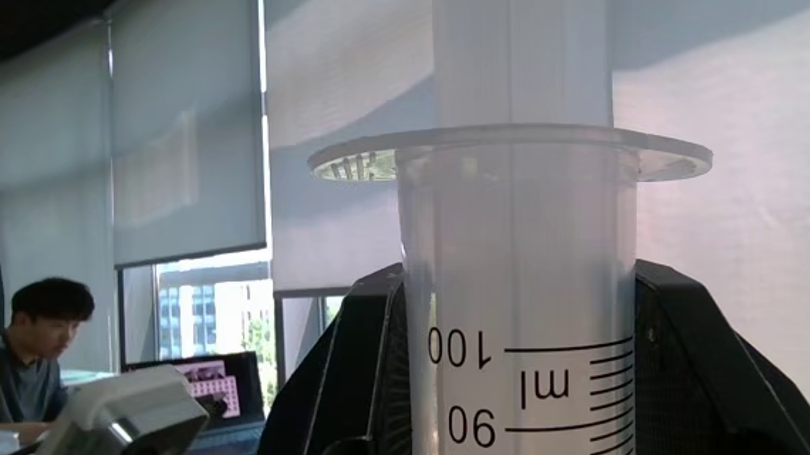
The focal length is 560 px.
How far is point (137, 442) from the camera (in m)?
0.181
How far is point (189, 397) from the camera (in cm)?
20.6
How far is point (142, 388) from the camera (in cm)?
19.4
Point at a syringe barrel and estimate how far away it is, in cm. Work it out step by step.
Location: (519, 226)
Endpoints: (411, 361), (633, 361)
Apparent size = 633 - 411 = 222 px
Actual size ≈ 3.3 cm
Distance from the camera = focal length × actual size / apparent size = 560 × 3.3 / 222 = 8.3 cm
